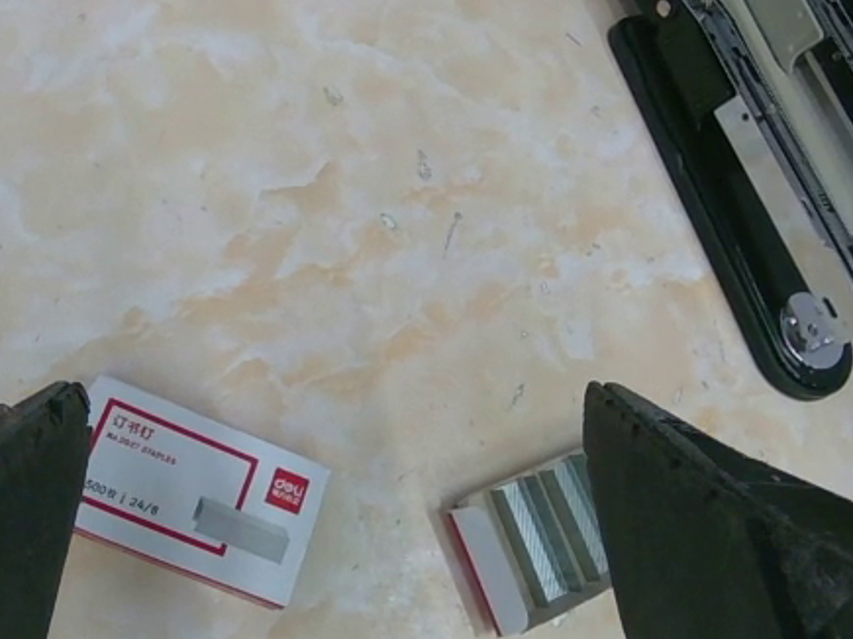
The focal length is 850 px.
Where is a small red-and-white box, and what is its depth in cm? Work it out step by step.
Pixel: (202, 496)
Edges: (163, 563), (217, 424)
Size in pixels = √((217 − 163)² + (563 − 424)²) = 149 px
Actual size ≈ 3.7 cm
Distance = focal length × actual size ÷ size in pixels = 850 × 3.7 ÷ 149 = 21.1 cm
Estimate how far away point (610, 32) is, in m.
0.33
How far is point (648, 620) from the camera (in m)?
0.12
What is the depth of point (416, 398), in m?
0.26
